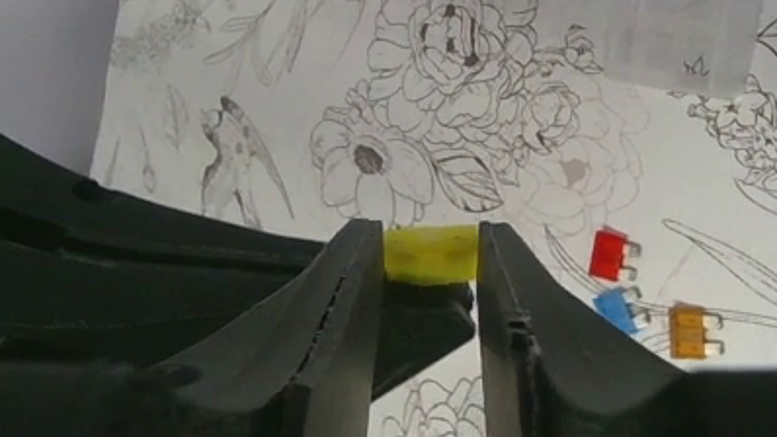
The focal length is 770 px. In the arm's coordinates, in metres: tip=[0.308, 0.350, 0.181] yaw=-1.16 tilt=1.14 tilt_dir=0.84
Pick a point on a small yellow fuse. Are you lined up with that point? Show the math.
Small yellow fuse: pixel (428, 252)
Where the gripper would land, going straight down: (748, 229)
Error right in the image ≈ 0.001 m
Error up in the image ≈ -0.003 m
Image right, in the arm's axes = (cos(yaw), sin(yaw)) = (cos(-1.16), sin(-1.16)) = (0.399, -0.917)
Image up, in the arm's axes = (-sin(yaw), cos(yaw)) = (0.917, 0.399)
Move = error right × image right + error up × image up = 0.001 × (0.399, -0.917) + (-0.003) × (0.917, 0.399) = (-0.002, -0.002) m
New position = tip + move = (0.308, 0.350) + (-0.002, -0.002) = (0.306, 0.348) m
Distance to move = √((-0.002)² + (-0.002)²) = 0.003 m
Lined up (within 0.02 m)? 0.003 < 0.02, so yes
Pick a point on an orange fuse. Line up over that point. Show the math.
Orange fuse: pixel (690, 332)
Where the gripper would land, going straight down: (748, 229)
Error right in the image ≈ -0.022 m
Error up in the image ≈ -0.038 m
Image right, in the arm's axes = (cos(yaw), sin(yaw)) = (cos(-1.16), sin(-1.16)) = (0.399, -0.917)
Image up, in the arm's axes = (-sin(yaw), cos(yaw)) = (0.917, 0.399)
Move = error right × image right + error up × image up = -0.022 × (0.399, -0.917) + (-0.038) × (0.917, 0.399) = (-0.044, 0.005) m
New position = tip + move = (0.308, 0.350) + (-0.044, 0.005) = (0.264, 0.355) m
Distance to move = √((-0.044)² + 0.005²) = 0.044 m
Lined up already (within 0.02 m)? 0.044 ≥ 0.02, so no
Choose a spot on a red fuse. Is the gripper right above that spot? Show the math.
Red fuse: pixel (608, 248)
Where the gripper would land, going straight down: (748, 229)
Error right in the image ≈ -0.056 m
Error up in the image ≈ -0.007 m
Image right, in the arm's axes = (cos(yaw), sin(yaw)) = (cos(-1.16), sin(-1.16)) = (0.399, -0.917)
Image up, in the arm's axes = (-sin(yaw), cos(yaw)) = (0.917, 0.399)
Move = error right × image right + error up × image up = -0.056 × (0.399, -0.917) + (-0.007) × (0.917, 0.399) = (-0.029, 0.049) m
New position = tip + move = (0.308, 0.350) + (-0.029, 0.049) = (0.279, 0.399) m
Distance to move = √((-0.029)² + 0.049²) = 0.057 m
Lined up (within 0.02 m)? 0.057 ≥ 0.02, so no
